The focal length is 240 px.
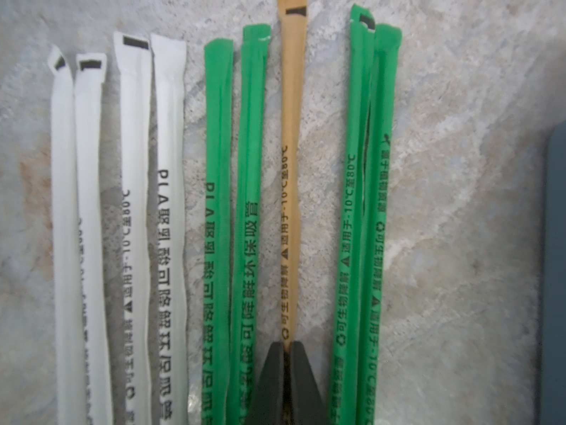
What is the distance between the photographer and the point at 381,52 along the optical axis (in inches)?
4.52

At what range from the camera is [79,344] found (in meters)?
0.095

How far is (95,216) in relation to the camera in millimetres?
103

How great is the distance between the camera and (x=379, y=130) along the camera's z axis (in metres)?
0.110

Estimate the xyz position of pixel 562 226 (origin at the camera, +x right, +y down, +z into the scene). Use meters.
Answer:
(0.119, 0.006, 0.099)

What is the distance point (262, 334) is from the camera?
10.0 cm

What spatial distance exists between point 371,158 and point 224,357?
0.101 meters

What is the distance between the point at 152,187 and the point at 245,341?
0.242ft

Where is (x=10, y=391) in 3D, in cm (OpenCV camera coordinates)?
(-10.7, 6.6, 9.5)

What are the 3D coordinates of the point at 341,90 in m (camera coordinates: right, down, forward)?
(0.029, -0.056, 0.117)

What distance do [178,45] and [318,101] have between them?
0.072 metres

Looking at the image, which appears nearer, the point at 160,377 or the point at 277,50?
the point at 160,377

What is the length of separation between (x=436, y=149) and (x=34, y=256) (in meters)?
0.185

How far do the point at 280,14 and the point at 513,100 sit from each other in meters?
0.124

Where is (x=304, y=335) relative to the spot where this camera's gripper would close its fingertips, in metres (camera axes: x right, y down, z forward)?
(0.007, -0.003, 0.006)

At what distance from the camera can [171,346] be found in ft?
0.319

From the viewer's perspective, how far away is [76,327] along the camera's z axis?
96 millimetres

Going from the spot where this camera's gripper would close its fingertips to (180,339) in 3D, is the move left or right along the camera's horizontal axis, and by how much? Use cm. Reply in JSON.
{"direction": "left", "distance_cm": 4.4}

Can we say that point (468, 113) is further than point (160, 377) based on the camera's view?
Yes

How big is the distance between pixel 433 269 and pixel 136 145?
143 millimetres

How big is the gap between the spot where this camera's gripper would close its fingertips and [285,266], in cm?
3.1

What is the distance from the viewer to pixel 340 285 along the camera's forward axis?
3.86 inches

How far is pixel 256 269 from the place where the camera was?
0.100 m

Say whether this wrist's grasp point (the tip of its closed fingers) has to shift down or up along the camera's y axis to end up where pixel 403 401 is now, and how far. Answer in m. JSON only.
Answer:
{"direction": "down", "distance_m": 0.022}
